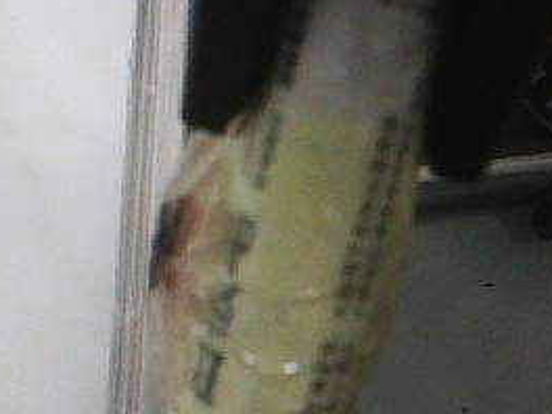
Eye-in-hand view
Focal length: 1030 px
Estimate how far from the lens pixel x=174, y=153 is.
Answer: 0.300 metres
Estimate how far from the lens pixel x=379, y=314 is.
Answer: 0.095 metres
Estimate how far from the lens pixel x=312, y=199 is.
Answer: 0.089 metres
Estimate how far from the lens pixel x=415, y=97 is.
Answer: 0.088 metres
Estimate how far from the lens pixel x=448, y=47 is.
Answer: 0.087 metres
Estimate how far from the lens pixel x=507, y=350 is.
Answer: 1.134 metres
